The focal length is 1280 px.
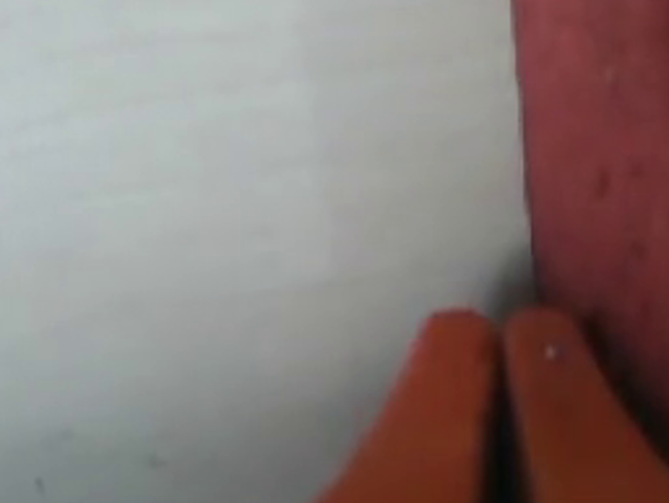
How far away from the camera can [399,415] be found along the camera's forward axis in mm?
97

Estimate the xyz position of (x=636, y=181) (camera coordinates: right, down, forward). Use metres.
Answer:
(0.024, -0.005, 0.100)

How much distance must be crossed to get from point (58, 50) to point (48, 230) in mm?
17

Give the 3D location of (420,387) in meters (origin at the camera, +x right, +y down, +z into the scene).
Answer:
(0.007, 0.010, 0.102)

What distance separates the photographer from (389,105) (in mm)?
130

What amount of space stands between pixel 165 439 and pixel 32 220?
1.00 inches

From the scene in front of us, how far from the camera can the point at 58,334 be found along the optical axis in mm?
131

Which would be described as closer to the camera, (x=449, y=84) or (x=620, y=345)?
(x=620, y=345)

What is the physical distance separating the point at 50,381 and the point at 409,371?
43mm

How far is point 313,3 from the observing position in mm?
127

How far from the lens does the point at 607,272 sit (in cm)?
10.9

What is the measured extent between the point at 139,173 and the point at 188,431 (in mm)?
26

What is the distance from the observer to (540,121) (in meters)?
0.124

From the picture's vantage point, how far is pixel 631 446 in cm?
9.1

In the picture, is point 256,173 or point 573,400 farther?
point 256,173

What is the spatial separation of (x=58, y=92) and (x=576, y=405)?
6.0 centimetres

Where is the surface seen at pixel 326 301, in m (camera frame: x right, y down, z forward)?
(-0.001, 0.005, 0.134)

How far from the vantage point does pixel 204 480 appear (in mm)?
136

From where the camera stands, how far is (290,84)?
12.9cm

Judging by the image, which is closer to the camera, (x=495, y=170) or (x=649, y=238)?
(x=649, y=238)
